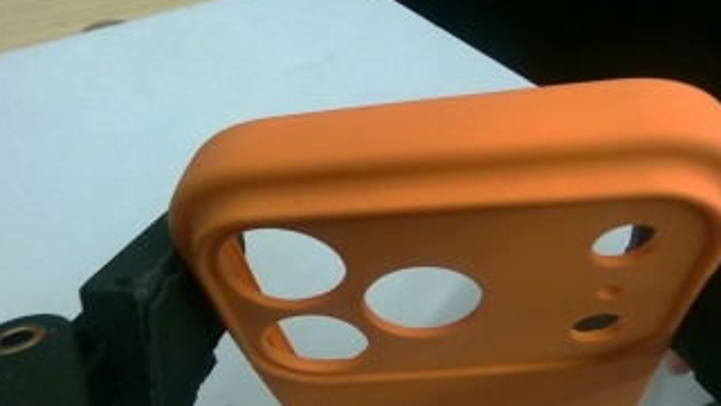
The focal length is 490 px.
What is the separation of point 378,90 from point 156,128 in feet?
0.549

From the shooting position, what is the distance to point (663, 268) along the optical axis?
6.3cm

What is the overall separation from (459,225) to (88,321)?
5.1 centimetres

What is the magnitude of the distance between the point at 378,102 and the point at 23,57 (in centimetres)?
22.8

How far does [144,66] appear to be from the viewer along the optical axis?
0.323m

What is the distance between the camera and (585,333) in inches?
2.97

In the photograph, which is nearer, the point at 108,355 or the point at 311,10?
the point at 108,355

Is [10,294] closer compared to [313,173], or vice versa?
[313,173]

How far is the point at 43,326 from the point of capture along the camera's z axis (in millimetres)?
68

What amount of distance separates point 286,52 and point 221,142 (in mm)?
339

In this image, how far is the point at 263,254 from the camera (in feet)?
0.824

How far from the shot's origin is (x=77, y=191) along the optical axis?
247mm

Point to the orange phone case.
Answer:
[468,285]

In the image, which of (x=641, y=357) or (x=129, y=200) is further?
(x=129, y=200)

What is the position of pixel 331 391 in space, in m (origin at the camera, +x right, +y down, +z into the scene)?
(-0.005, 0.035, 0.092)

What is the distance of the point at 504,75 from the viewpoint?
0.460m

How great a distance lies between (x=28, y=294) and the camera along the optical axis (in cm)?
20.7

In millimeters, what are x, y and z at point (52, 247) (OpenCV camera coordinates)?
(-136, 20, 224)
